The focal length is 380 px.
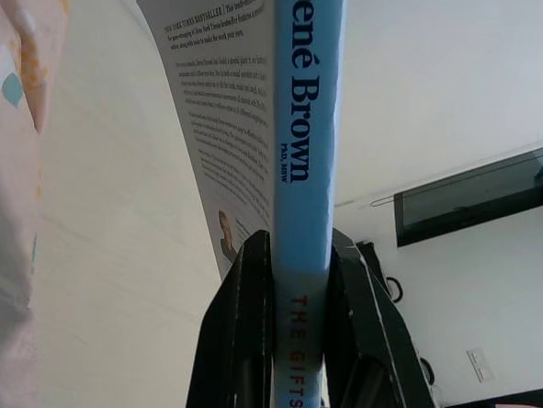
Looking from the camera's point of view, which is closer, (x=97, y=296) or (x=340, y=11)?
(x=340, y=11)

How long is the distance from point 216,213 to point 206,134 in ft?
0.14

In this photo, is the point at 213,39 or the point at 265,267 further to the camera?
the point at 213,39

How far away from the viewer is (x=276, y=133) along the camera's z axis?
0.218 ft

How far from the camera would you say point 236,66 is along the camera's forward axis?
116 mm

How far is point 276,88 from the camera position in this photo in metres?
0.07

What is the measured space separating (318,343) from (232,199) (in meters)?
0.08

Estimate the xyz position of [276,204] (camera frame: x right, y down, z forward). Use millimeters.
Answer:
(1, 0, 71)

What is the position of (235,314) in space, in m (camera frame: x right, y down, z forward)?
(-0.006, 0.020, 0.068)

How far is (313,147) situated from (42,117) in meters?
0.39

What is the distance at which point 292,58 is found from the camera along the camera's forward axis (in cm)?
6.3

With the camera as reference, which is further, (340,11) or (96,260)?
(96,260)

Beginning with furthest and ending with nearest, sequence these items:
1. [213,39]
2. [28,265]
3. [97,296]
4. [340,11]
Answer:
[97,296] → [28,265] → [213,39] → [340,11]

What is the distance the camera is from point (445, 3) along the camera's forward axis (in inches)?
34.40

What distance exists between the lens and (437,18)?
2.961 ft

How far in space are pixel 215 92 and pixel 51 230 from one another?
0.29 m

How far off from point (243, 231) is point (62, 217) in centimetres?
29.1

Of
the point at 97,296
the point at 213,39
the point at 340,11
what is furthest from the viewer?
the point at 97,296

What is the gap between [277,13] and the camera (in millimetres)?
62

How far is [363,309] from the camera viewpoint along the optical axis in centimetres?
6.9

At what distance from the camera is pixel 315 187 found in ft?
0.23

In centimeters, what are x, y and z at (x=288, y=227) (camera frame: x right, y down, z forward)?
(0.3, 0.4, 7.2)
